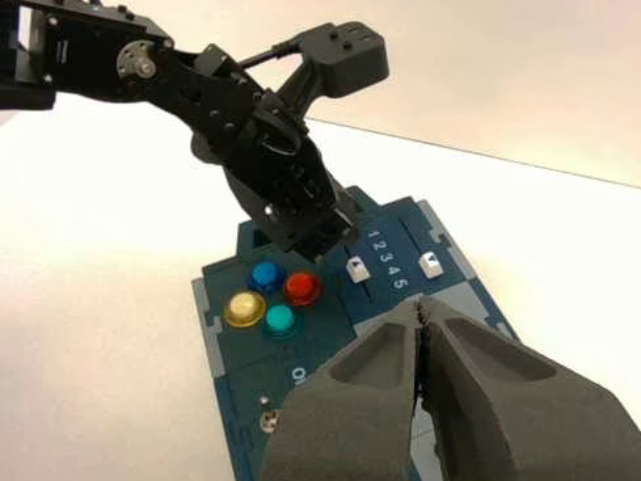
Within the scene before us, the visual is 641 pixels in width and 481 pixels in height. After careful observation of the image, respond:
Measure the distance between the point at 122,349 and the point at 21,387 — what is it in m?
0.092

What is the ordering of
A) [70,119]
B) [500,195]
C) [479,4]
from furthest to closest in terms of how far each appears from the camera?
[70,119], [500,195], [479,4]

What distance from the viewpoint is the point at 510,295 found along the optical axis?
522 millimetres

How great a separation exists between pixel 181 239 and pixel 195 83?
0.354 meters

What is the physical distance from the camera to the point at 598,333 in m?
0.480

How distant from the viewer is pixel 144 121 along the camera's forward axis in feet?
2.651

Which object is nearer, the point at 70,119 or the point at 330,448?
the point at 330,448

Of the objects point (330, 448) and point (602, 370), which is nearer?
point (330, 448)

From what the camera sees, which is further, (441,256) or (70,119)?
(70,119)

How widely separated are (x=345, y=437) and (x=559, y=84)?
22.23 inches

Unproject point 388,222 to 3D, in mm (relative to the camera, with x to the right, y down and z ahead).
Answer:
(62, -16, 494)

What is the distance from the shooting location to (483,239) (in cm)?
57.2

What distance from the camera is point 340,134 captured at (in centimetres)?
72.4

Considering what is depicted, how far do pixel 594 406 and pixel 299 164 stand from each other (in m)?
0.300

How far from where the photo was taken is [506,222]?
0.583 metres

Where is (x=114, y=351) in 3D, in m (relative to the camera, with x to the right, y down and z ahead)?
(-0.193, 0.106, 0.554)

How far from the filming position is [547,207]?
58.7 cm

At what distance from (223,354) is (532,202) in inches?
14.50

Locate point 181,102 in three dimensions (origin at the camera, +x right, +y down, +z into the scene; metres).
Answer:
(-0.074, -0.075, 0.310)

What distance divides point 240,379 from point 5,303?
0.333 metres

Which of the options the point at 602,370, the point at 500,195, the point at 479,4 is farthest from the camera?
the point at 500,195

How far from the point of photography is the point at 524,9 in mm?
511

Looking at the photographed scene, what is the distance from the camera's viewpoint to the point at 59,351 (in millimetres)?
565
